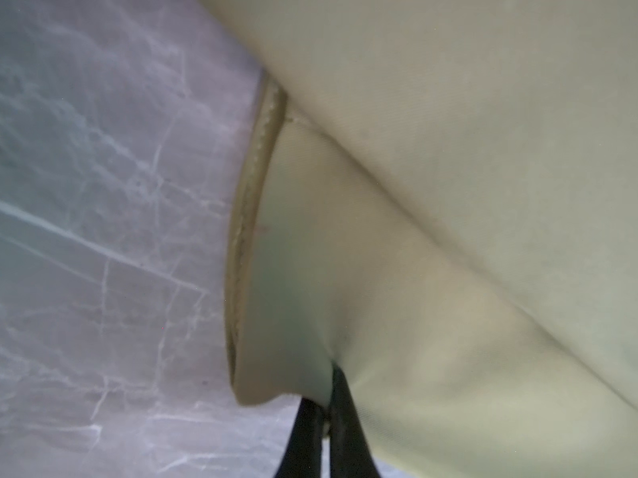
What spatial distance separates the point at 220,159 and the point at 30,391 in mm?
109

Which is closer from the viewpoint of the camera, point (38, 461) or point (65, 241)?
point (65, 241)

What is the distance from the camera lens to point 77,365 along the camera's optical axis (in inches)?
3.90

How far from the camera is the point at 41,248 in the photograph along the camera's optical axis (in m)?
0.088

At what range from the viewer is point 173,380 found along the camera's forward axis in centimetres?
10.0

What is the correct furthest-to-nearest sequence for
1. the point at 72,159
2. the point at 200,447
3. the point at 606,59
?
the point at 200,447, the point at 72,159, the point at 606,59

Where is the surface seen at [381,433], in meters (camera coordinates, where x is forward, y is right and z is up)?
(0.103, 0.024, -0.070)

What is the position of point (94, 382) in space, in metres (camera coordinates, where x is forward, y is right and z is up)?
(0.101, -0.081, -0.049)

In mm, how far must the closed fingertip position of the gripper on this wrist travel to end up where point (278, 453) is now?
37

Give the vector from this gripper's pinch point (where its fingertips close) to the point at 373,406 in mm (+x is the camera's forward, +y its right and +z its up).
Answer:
(5, 18, -9)

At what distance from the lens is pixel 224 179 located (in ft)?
0.268

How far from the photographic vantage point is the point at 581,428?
0.300 feet

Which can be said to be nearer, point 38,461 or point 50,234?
point 50,234

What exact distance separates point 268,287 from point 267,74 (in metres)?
0.060

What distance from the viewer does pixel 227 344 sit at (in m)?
0.096

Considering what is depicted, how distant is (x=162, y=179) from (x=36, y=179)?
0.123 ft

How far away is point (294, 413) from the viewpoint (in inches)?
4.05

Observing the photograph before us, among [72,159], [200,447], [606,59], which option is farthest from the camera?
[200,447]

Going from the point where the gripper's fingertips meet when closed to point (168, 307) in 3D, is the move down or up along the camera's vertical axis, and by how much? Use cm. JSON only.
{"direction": "up", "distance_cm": 2.8}

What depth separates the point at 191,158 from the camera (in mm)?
80

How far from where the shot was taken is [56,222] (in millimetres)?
86

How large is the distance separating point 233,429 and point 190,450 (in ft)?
0.066

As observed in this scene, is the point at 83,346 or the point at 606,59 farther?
the point at 83,346

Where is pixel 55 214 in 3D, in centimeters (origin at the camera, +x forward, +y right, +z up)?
(8.6, -8.2, 0.7)

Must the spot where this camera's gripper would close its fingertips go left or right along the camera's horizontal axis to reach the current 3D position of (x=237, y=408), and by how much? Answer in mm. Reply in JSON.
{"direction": "left", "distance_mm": 33}

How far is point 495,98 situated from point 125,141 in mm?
100

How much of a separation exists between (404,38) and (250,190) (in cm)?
5.5
